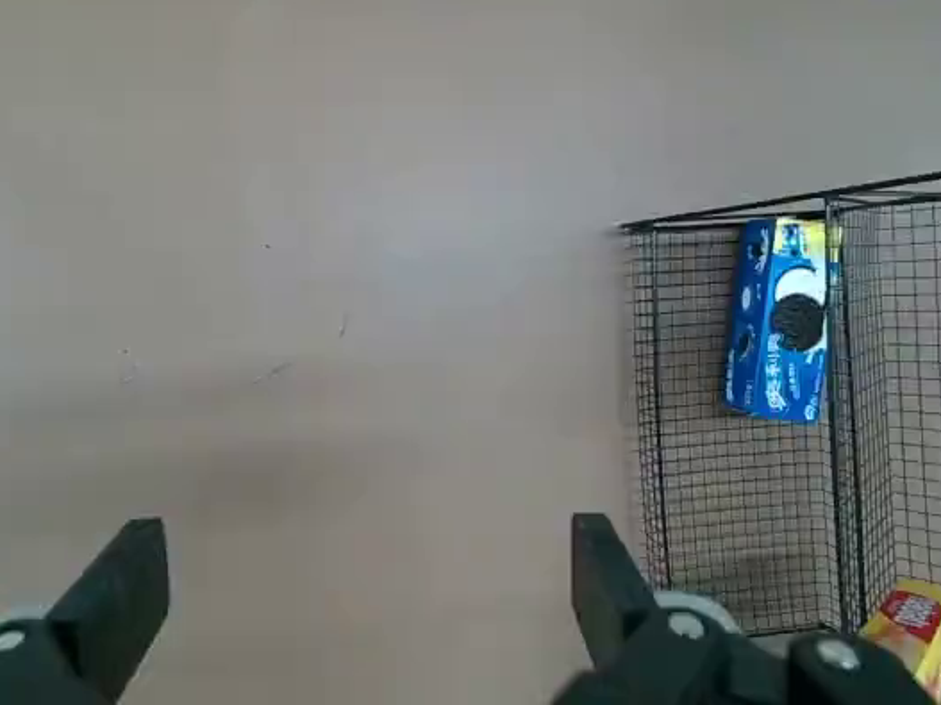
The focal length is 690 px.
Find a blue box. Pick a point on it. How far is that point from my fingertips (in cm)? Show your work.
Where the fingertips would meet: pixel (375, 522), depth ≈ 15.6 cm
Blue box: pixel (777, 348), depth ≈ 58.9 cm
Ahead = object depth - fingertip depth = 58.9 - 15.6 = 43.3 cm
Right of the fingertips ≈ 32.1 cm
Down from the fingertips ≈ 0.5 cm
Total distance = √(ahead² + right² + down²) = √(43.3² + 32.1² + 0.5²) = 53.9 cm
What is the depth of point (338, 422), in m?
0.621
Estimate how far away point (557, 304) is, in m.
0.639
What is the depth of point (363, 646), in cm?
62.2
